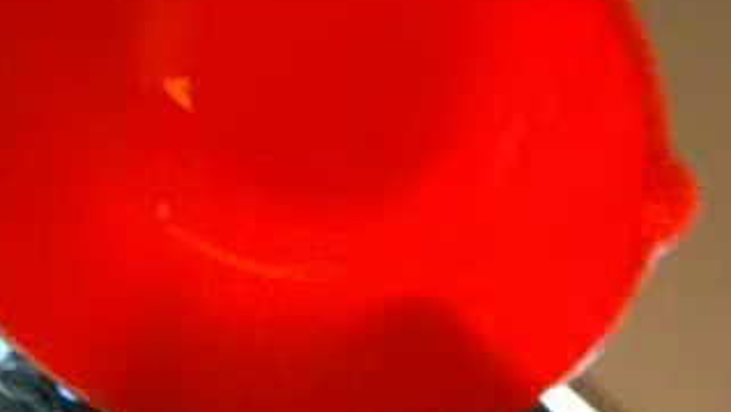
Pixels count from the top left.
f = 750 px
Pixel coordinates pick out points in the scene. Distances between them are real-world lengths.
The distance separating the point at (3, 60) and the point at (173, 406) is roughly 4 centimeters.
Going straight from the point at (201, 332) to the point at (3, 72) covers 4 centimeters.
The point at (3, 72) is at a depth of 8 centimeters.
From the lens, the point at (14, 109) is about 8 centimeters away.
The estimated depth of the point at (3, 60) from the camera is 8 centimeters.
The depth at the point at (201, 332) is 9 centimeters.
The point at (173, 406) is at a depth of 8 centimeters.
